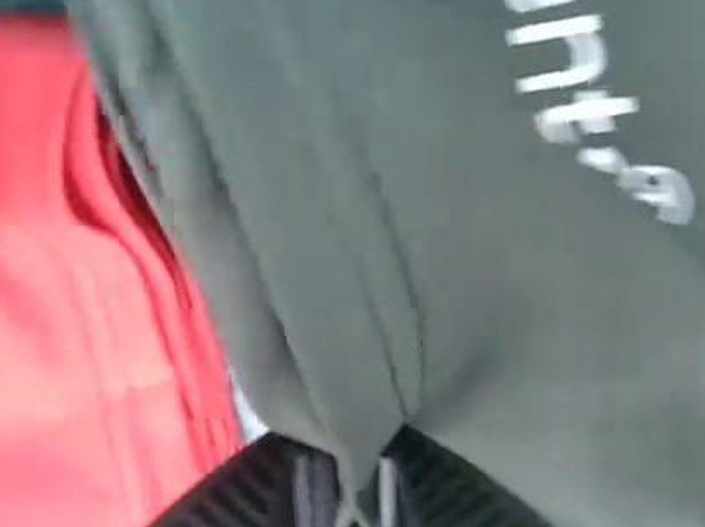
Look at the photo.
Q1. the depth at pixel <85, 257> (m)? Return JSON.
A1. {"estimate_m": 0.158}

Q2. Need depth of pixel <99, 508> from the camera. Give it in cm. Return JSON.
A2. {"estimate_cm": 16.9}

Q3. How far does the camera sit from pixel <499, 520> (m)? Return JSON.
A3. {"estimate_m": 0.097}

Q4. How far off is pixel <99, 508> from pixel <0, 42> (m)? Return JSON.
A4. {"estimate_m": 0.096}

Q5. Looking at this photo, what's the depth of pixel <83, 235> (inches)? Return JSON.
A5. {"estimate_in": 6.1}

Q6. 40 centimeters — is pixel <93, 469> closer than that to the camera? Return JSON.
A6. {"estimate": true}

